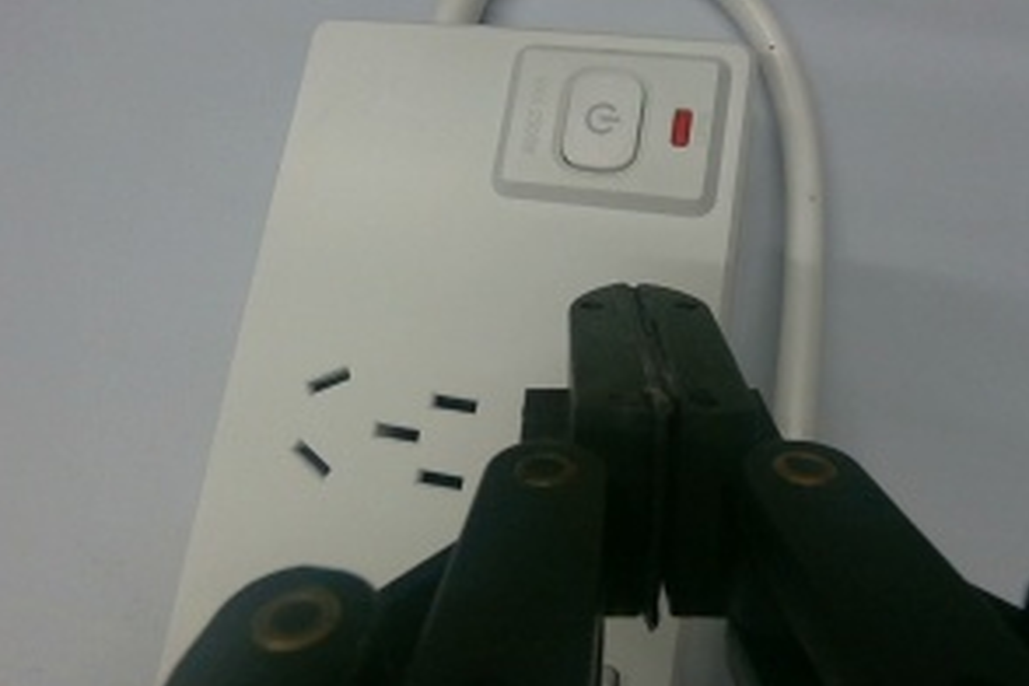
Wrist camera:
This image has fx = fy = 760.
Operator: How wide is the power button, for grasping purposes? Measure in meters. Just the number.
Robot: 0.013
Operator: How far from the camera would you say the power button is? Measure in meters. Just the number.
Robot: 0.132
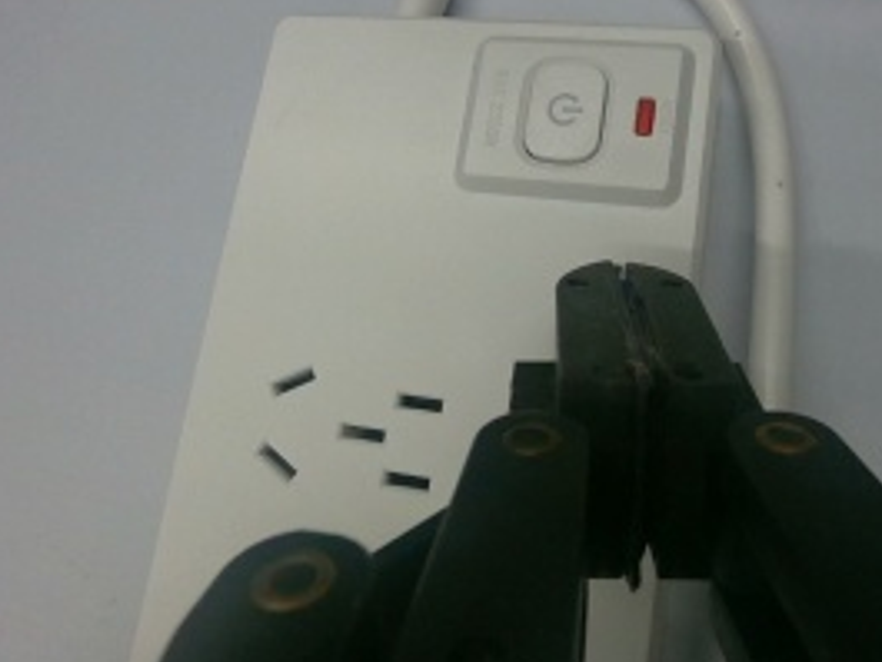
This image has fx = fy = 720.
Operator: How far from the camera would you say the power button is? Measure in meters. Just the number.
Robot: 0.123
